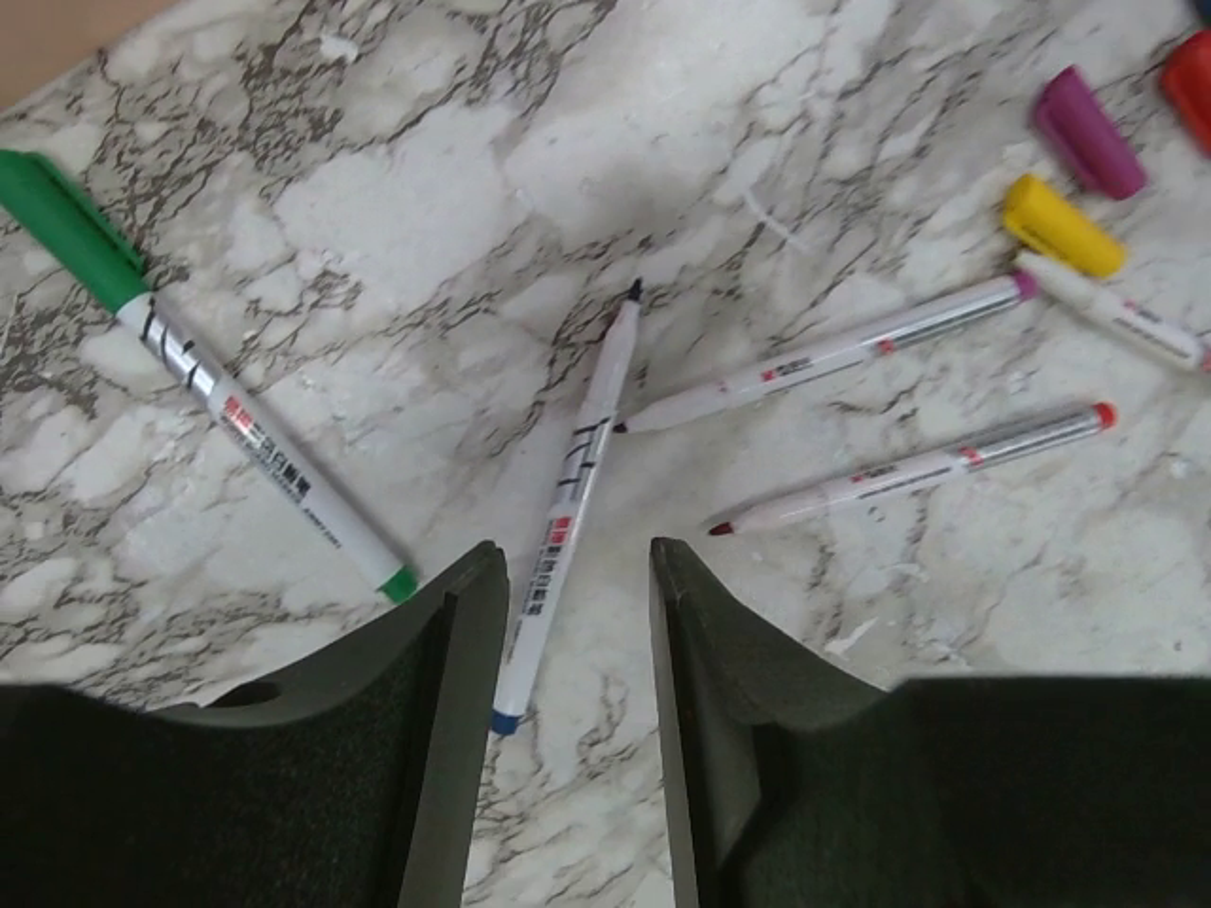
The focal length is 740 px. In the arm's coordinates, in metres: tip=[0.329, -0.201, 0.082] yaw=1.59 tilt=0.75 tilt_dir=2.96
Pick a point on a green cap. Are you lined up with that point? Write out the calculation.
Green cap: at (40, 197)
Spot straight below the gripper: (548, 502)
Error right in the image ≈ -0.115 m
Error up in the image ≈ 0.077 m
Image right, in the arm's axes = (cos(yaw), sin(yaw)) = (cos(1.59), sin(1.59)) = (-0.019, 1.000)
Image up, in the arm's axes = (-sin(yaw), cos(yaw)) = (-1.000, -0.019)
Move = error right × image right + error up × image up = -0.115 × (-0.019, 1.000) + 0.077 × (-1.000, -0.019) = (-0.075, -0.116) m
Target = tip + move = (0.329, -0.201) + (-0.075, -0.116) = (0.254, -0.317) m
Distance to move = √((-0.075)² + (-0.116)²) = 0.138 m
Lined up (within 0.02 m)? 0.138 ≥ 0.02, so no
